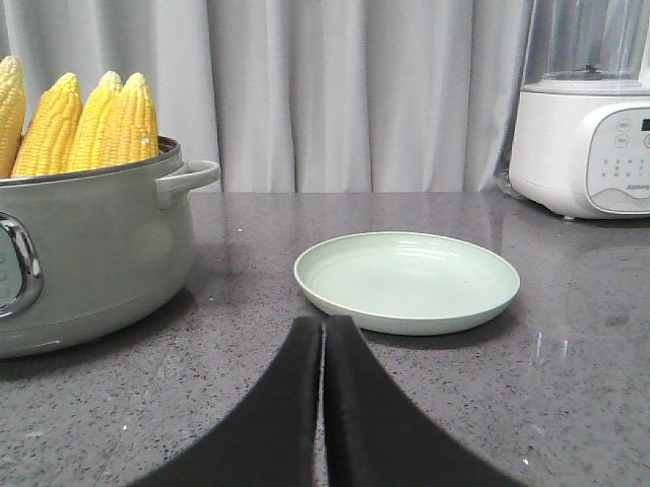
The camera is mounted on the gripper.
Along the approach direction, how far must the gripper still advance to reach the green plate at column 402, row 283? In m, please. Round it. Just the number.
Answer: 0.32
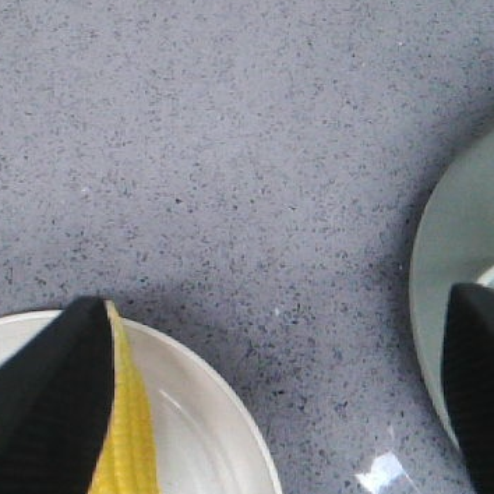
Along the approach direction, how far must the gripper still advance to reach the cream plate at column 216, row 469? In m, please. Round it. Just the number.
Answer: 0.14
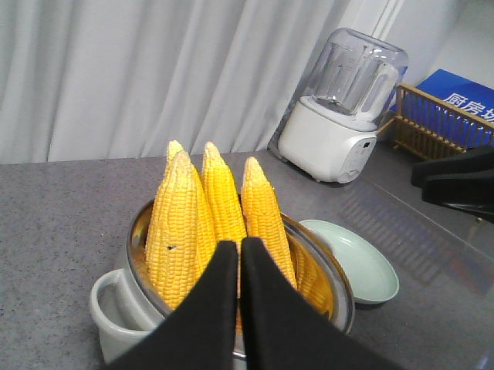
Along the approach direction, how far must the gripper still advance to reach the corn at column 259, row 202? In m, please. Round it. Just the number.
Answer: 0.22
